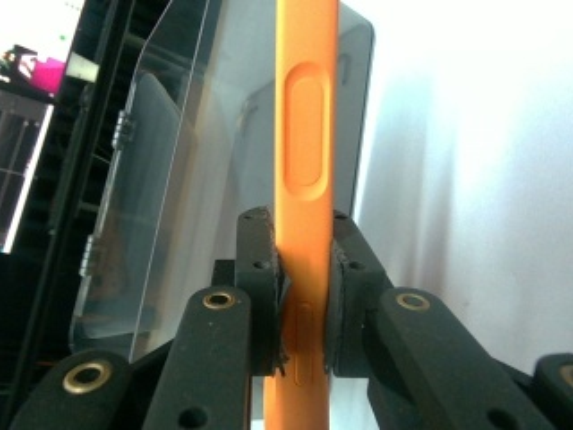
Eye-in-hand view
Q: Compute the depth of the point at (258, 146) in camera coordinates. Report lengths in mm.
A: 313 mm.
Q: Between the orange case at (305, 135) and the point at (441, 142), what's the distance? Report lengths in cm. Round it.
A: 11 cm.
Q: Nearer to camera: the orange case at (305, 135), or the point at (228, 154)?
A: The orange case at (305, 135).
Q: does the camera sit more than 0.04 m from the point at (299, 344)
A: Yes.
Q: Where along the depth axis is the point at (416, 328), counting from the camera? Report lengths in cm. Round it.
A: 7 cm.
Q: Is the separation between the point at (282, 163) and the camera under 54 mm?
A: No.
